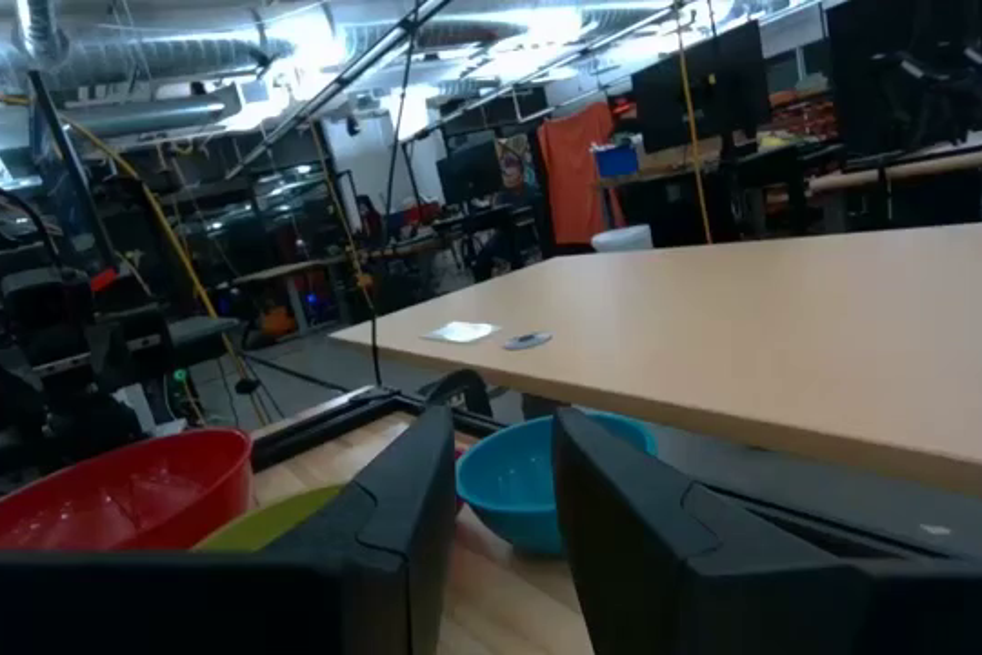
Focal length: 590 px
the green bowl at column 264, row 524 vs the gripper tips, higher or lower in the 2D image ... lower
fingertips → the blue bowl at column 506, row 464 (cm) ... 40.1
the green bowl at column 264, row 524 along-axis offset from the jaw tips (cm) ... 25.7
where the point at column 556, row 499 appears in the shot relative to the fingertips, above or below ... below
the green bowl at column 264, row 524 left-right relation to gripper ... left
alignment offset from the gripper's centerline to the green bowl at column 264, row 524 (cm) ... left: 14.3 / down: 22.9
